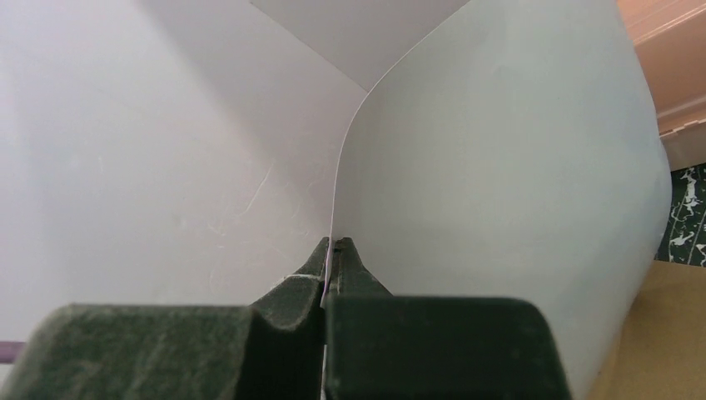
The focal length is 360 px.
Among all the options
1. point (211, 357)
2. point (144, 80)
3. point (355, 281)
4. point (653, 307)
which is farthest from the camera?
point (144, 80)

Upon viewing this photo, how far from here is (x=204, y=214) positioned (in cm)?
56.5

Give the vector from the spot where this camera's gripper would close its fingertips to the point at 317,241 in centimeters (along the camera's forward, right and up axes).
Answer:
(52.5, -5.9, -5.2)

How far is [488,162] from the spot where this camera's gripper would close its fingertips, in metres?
0.10

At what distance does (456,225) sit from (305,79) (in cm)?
60.7

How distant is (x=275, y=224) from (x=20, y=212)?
33.6cm

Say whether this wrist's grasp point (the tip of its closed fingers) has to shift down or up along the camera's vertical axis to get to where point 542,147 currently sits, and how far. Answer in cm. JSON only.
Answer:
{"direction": "up", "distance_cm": 4.8}

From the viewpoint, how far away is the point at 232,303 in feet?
1.86

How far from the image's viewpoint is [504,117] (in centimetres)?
18.6

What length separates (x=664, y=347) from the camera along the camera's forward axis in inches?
14.36

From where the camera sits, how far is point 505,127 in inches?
7.37

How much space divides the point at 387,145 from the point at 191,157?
0.48 m

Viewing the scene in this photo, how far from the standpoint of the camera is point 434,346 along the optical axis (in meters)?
0.03

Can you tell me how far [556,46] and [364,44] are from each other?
1.842 feet

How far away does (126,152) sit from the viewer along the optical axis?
0.52m

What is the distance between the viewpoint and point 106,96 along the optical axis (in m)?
0.51

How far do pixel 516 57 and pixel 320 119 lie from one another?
56.5cm

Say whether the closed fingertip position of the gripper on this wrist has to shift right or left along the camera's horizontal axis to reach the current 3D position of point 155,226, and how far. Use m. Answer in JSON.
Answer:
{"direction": "left", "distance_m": 0.281}

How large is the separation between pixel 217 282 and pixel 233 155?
21.0 cm

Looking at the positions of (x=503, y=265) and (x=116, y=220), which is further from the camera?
(x=116, y=220)

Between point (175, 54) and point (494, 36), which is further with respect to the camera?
point (175, 54)

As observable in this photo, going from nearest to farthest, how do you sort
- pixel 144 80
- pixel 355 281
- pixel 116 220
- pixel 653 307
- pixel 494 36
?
pixel 355 281 < pixel 494 36 < pixel 653 307 < pixel 116 220 < pixel 144 80

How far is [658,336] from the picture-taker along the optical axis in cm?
37.2

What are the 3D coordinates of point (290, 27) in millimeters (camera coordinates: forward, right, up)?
(705, -123, 346)

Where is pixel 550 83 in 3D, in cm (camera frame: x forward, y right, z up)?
(18.8, 10.4, 6.3)

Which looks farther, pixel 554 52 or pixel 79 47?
pixel 79 47

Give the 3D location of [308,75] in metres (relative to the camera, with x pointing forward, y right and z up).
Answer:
(0.721, -0.090, 0.256)
